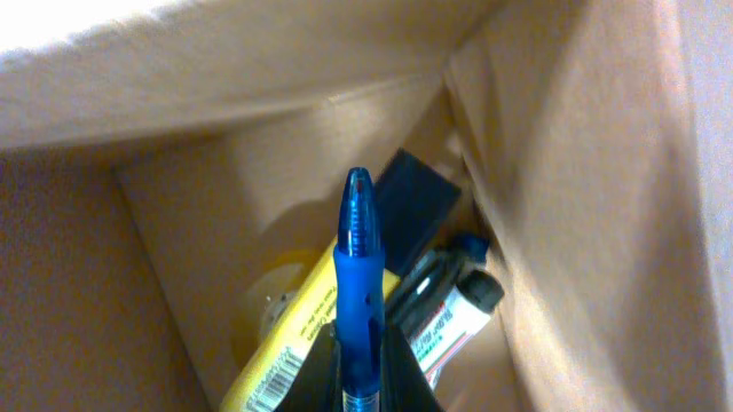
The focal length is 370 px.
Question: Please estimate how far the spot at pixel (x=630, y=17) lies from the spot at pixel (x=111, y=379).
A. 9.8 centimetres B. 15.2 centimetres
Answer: B

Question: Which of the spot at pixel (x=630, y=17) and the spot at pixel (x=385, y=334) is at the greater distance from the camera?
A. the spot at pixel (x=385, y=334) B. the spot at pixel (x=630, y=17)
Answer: A

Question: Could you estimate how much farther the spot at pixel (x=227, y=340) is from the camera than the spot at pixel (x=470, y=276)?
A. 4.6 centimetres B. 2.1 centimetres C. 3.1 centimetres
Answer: C

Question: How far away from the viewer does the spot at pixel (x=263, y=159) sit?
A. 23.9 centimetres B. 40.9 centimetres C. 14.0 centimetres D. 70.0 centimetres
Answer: C

